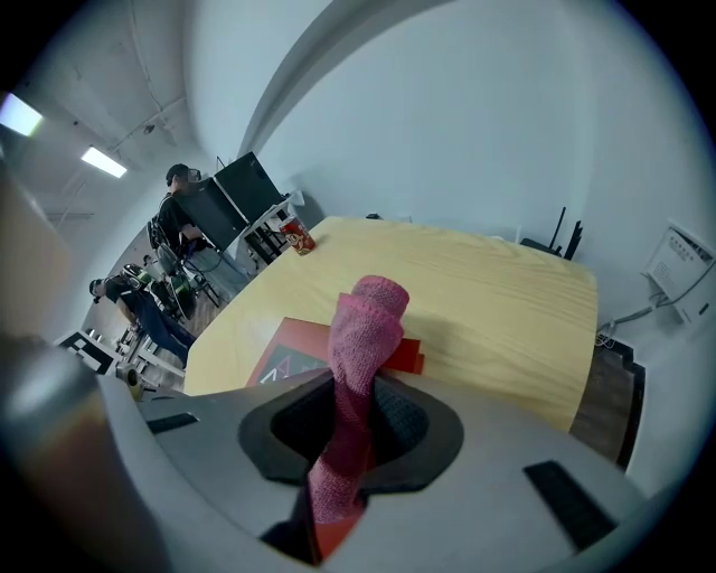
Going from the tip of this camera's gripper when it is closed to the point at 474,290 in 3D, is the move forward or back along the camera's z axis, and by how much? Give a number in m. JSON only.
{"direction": "forward", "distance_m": 0.055}

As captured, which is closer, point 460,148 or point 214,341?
point 214,341

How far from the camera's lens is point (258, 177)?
111.3 centimetres

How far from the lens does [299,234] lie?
36.0 centimetres

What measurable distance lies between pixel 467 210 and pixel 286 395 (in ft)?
3.02

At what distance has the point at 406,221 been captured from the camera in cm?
100.4

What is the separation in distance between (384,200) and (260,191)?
98.3 centimetres

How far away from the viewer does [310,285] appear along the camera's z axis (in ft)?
0.97

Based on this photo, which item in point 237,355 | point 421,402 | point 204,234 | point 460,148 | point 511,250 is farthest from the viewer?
point 204,234

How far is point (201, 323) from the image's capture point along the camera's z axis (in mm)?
2205

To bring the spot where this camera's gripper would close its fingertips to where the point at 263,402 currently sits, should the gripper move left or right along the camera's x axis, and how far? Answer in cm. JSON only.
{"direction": "left", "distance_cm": 3.1}

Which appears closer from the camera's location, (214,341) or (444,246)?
(444,246)

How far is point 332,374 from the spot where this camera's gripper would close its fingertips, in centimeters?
1.7

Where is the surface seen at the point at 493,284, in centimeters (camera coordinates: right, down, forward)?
(14.9, 0.5, 15.4)

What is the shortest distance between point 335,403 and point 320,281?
224 millimetres

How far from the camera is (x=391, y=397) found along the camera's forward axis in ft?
0.24

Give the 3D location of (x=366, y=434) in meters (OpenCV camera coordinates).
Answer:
(0.006, 0.090, 0.079)

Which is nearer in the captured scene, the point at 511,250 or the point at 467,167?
the point at 511,250

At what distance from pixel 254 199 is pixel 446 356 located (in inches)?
59.98

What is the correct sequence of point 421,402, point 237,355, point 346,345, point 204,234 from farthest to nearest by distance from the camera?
point 204,234 → point 237,355 → point 346,345 → point 421,402

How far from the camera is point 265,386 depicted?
0.224ft

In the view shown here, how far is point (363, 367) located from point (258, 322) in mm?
276

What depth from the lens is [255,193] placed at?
113.7cm

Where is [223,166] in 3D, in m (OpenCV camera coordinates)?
(-1.932, -1.659, 1.780)

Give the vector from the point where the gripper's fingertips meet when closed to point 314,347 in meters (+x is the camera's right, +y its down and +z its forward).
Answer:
(-0.034, 0.012, 0.050)

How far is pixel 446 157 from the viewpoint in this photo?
0.57 metres

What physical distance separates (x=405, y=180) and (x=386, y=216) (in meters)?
0.31
